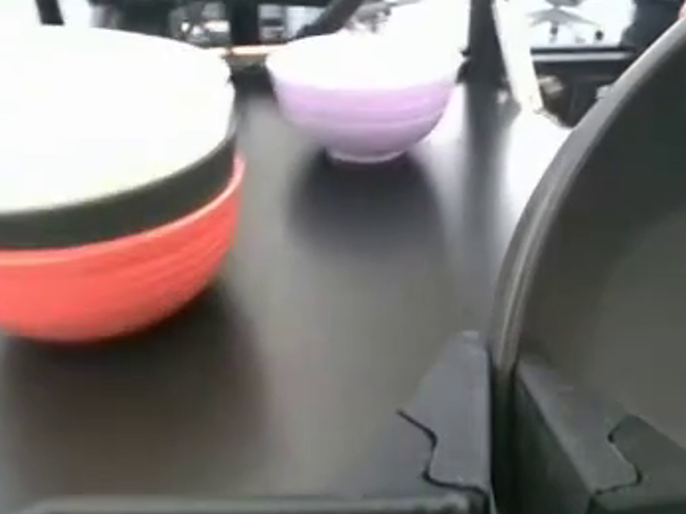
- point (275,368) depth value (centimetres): 33
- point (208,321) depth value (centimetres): 37
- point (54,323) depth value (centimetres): 29
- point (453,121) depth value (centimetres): 64
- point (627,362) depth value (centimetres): 14
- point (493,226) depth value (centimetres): 46
